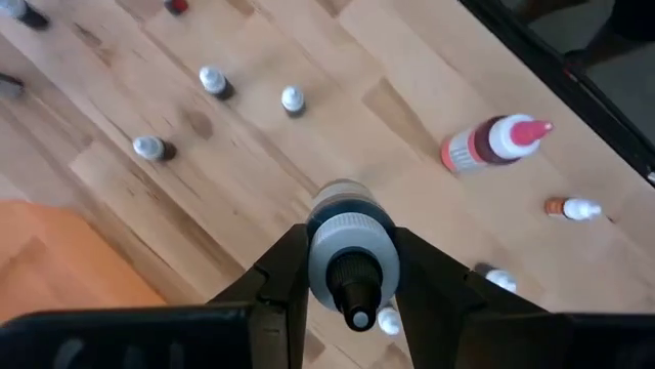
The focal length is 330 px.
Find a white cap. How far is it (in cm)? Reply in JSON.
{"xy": [583, 209], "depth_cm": 27.2}
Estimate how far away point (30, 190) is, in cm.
29.1
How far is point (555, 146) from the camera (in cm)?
31.3
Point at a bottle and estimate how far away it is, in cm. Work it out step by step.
Location: (504, 139)
Edge pixels: (493, 118), (500, 164)
Span in pixels = √((500 − 493)² + (164 − 118)²) = 47 px
Real span ≈ 3.2 cm
Distance = focal length × real span / span in pixels = 330 × 3.2 / 47 = 22.5 cm
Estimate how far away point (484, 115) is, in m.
0.314
